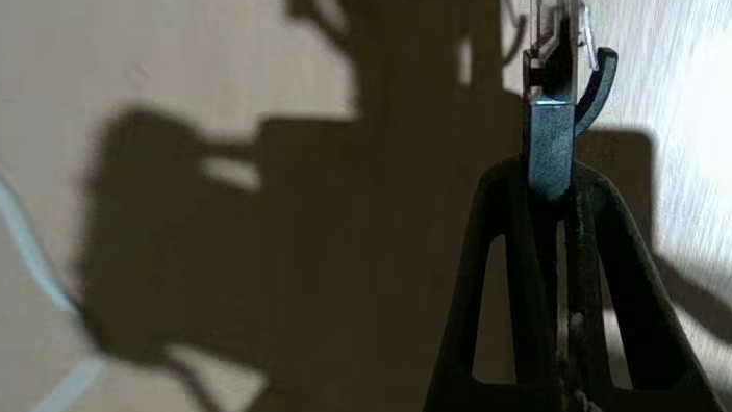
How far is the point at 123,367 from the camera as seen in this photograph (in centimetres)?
28.2

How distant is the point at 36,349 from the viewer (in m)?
0.29

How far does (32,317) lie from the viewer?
0.29 meters

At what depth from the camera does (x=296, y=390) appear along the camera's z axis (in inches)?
9.97

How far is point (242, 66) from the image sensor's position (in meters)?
0.22

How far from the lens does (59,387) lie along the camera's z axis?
0.976 ft

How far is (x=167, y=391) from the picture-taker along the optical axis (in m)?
0.28

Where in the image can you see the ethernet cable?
(556, 51)
